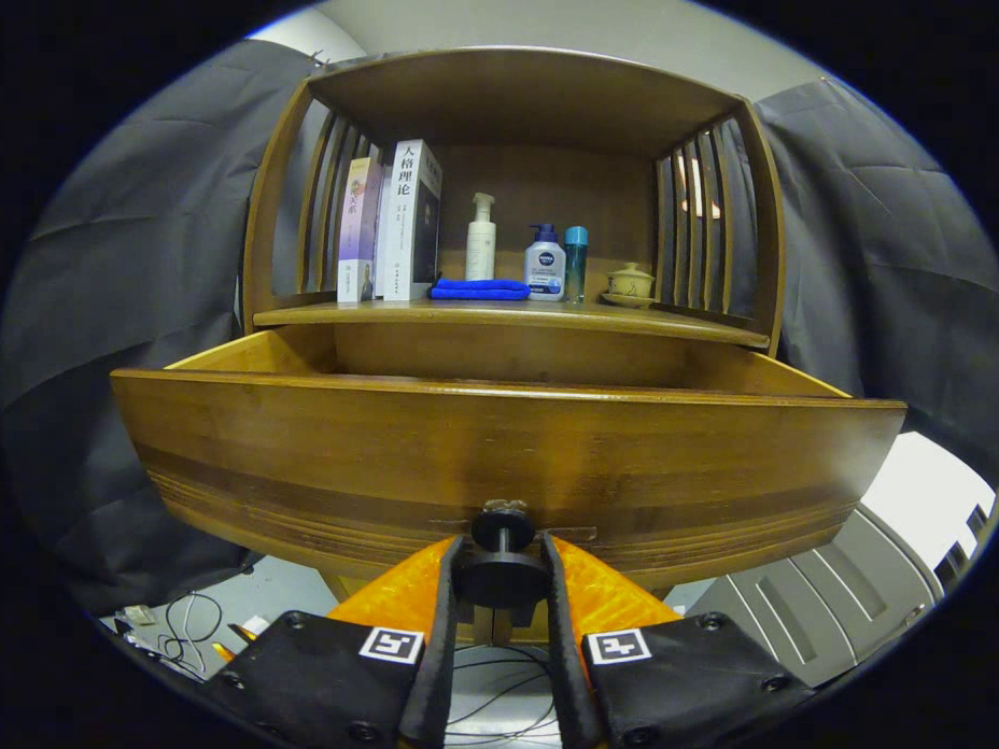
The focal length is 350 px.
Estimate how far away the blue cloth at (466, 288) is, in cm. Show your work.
True span: about 13.4 cm
Edges: (433, 288), (529, 290)
Span in pixels = sqrt((529 - 433)^2 + (290 - 288)^2) = 96 px
Depth = focal length * true span / span in pixels = 350 * 13.4 / 96 = 48.9 cm
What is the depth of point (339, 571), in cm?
16.0
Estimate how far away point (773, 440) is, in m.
0.132
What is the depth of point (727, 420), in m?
0.129
